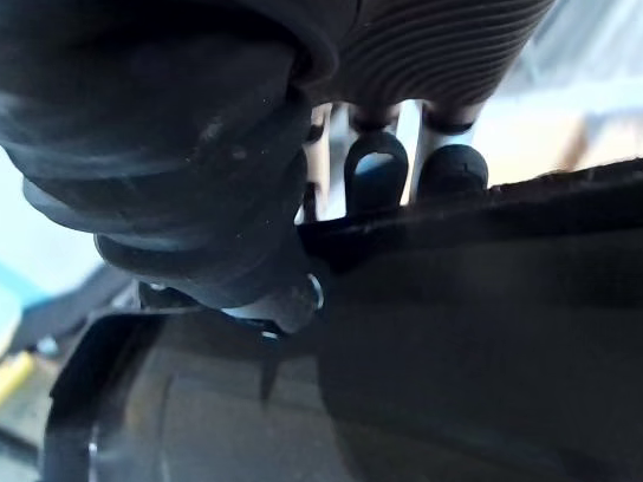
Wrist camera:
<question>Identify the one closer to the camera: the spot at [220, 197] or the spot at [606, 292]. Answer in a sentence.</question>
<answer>Of the two, the spot at [220, 197] and the spot at [606, 292], the one nearest the camera is the spot at [220, 197].</answer>
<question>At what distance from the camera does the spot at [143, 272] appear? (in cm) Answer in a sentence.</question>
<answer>From the lens, the spot at [143, 272] is about 7.0 cm away.</answer>
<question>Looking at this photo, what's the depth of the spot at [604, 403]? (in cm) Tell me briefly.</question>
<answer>The spot at [604, 403] sits 8.9 cm from the camera.</answer>
